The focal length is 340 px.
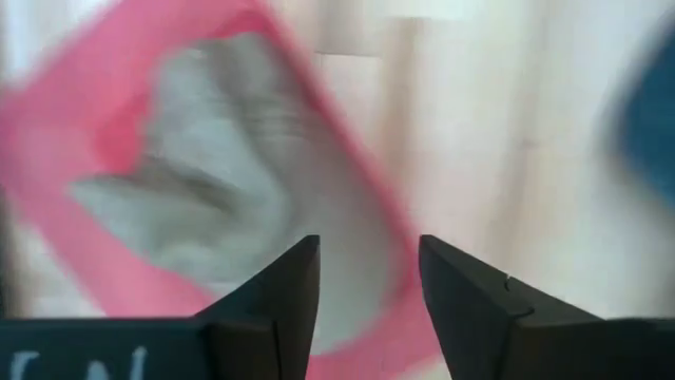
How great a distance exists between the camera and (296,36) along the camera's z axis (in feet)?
0.748

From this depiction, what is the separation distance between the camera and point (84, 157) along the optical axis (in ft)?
0.838

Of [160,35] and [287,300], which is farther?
[160,35]

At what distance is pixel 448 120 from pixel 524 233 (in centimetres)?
9.9

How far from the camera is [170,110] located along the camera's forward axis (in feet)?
0.722

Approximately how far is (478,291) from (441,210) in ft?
0.597

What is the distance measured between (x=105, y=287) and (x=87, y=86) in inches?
6.18

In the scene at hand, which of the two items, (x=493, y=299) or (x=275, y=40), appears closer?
(x=493, y=299)

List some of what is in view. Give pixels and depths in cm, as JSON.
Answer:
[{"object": "tan hat", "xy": [200, 201], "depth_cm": 21.7}]

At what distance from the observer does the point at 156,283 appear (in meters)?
0.270

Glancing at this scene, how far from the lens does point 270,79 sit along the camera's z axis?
0.221 m

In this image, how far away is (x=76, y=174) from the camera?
0.258 meters

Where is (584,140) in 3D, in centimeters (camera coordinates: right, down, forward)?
(16.5, -3.6, 22.8)

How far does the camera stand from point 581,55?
0.218m

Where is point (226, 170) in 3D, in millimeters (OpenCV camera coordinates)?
(-74, -15, 220)

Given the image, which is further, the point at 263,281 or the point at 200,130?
the point at 200,130

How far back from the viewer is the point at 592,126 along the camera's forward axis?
226 mm

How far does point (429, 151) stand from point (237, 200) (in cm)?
13.4
